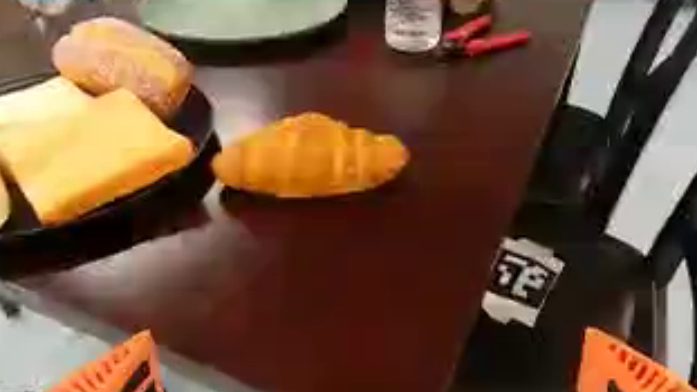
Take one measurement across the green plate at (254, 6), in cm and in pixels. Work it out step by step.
True size: about 25.0 cm
Edges: (137, 6), (344, 6)
Apparent size = 344 - 137 = 207 px
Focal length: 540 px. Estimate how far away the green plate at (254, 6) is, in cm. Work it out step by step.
Depth = focal length * true size / apparent size = 540 * 25.0 / 207 = 65.2 cm
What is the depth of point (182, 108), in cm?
48.0
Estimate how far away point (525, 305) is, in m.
0.695
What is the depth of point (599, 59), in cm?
229.7
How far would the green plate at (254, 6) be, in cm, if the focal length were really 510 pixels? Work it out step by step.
Depth = focal length * true size / apparent size = 510 * 25.0 / 207 = 61.6 cm
